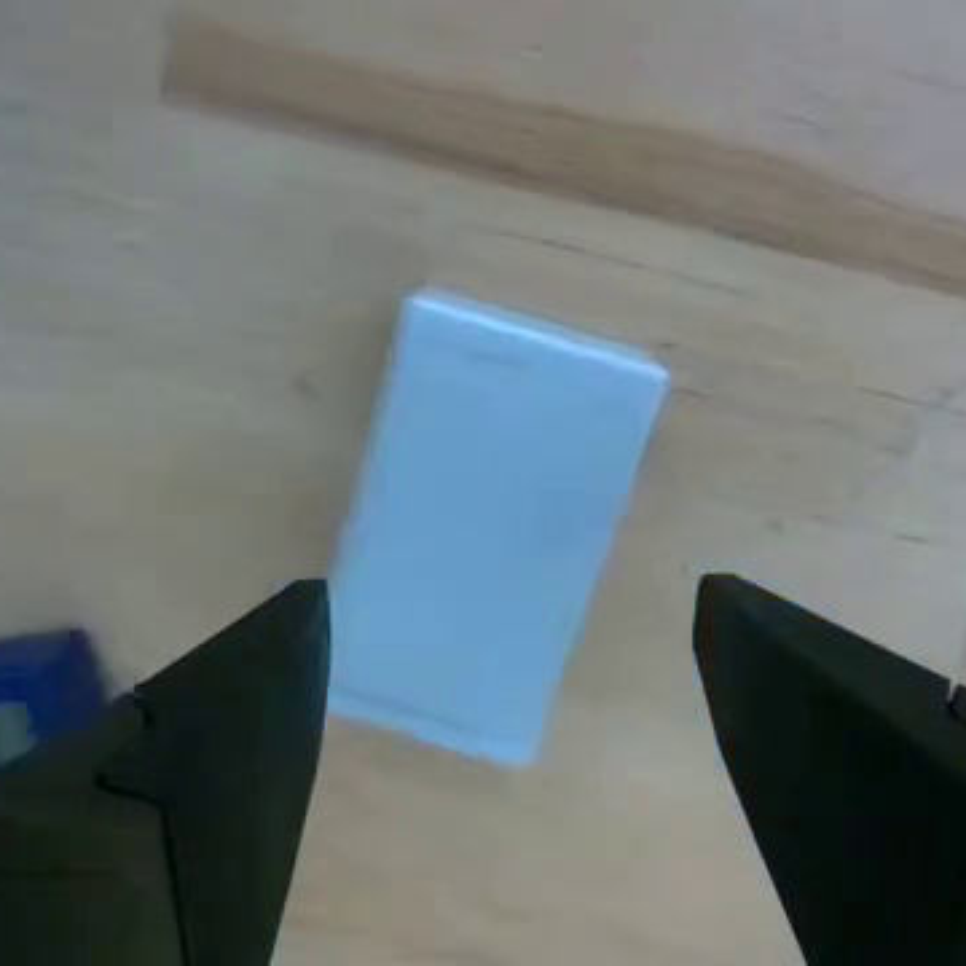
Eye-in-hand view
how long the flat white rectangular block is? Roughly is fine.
Roughly 66 mm at its longest.

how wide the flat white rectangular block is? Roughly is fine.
Somewhere near 37 mm.

